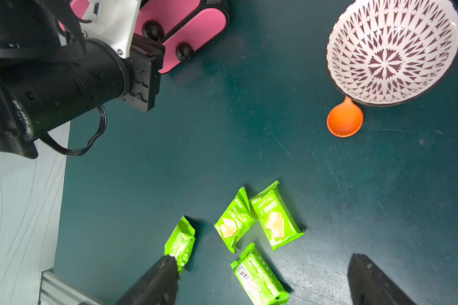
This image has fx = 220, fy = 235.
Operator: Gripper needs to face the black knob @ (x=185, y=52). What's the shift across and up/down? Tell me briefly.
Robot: 12.3 centimeters to the left and 5.6 centimeters up.
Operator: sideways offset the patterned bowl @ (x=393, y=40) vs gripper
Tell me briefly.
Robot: My estimate is 14.9 centimeters to the right.
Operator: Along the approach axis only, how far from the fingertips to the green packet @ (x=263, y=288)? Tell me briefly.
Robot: Around 12.0 centimeters forward.
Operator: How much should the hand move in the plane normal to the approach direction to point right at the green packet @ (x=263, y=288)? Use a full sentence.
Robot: It's 0.8 centimeters to the right and 19.9 centimeters down in the gripper's frame.
